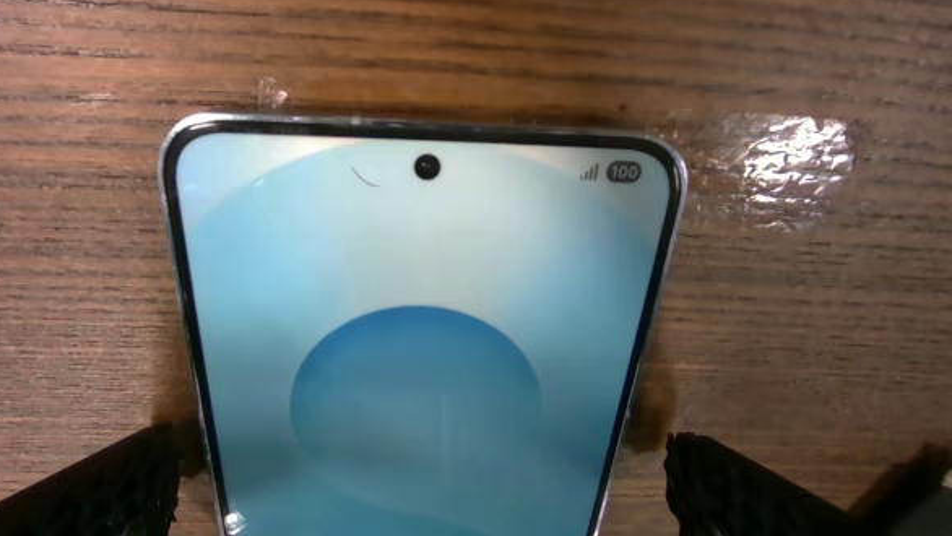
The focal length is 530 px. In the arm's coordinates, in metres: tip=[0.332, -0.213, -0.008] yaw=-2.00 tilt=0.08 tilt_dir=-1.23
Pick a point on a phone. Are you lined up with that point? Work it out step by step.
Phone: pixel (423, 262)
Spot straight below the gripper: (427, 458)
Error right in the picture ≈ -0.001 m
Error up in the picture ≈ 0.040 m
Picture right, in the arm's axes = (cos(yaw), sin(yaw)) = (cos(-2.00), sin(-2.00)) = (-0.416, -0.909)
Picture up, in the arm's axes = (-sin(yaw), cos(yaw)) = (0.909, -0.416)
Move = error right × picture right + error up × picture up = -0.001 × (-0.416, -0.909) + 0.040 × (0.909, -0.416) = (0.037, -0.016) m
New position = tip + move = (0.332, -0.213) + (0.037, -0.016) = (0.369, -0.229) m
Length of the move = √(0.037² + (-0.016)²) = 0.040 m
Lined up (within 0.02 m)? 0.040 ≥ 0.02, so no
